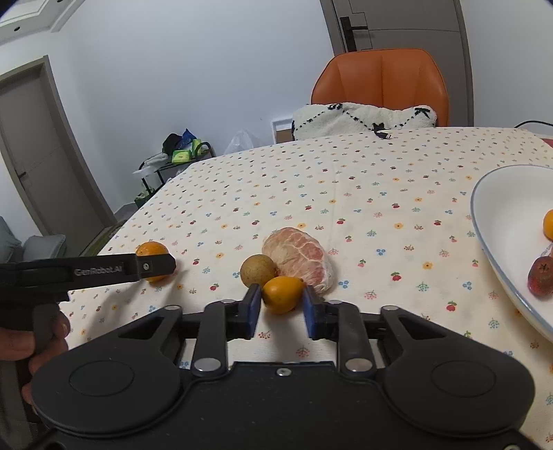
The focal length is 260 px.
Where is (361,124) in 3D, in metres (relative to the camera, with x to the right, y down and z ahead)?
(0.229, -0.307, 0.695)

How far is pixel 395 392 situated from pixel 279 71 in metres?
1.688

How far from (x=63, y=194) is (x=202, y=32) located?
1930mm

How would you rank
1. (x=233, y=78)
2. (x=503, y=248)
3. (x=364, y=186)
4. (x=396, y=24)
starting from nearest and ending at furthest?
(x=503, y=248), (x=364, y=186), (x=396, y=24), (x=233, y=78)

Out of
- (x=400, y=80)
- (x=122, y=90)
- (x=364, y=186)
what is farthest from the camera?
(x=122, y=90)

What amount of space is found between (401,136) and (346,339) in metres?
0.384

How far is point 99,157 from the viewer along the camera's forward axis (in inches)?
80.42

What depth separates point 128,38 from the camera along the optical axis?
1306mm

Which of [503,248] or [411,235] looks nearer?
[503,248]

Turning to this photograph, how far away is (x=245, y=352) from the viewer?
147mm

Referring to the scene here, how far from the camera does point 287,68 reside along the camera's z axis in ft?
4.500

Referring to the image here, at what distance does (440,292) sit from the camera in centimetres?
14.2

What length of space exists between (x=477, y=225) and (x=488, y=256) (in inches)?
1.03

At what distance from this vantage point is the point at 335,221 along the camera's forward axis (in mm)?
231

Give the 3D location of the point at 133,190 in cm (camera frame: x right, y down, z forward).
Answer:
(-150.2, -38.1, 224.1)

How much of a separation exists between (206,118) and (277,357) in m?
1.845

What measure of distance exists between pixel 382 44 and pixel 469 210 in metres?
1.475

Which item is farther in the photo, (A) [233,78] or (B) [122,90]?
(B) [122,90]

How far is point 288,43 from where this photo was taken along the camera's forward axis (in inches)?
50.07

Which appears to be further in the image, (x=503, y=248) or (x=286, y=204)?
(x=286, y=204)

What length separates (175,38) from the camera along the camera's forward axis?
131.4 cm

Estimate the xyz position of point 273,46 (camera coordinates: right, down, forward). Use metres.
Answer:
(-0.065, -1.116, 1.298)

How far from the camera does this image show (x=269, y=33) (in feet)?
4.078
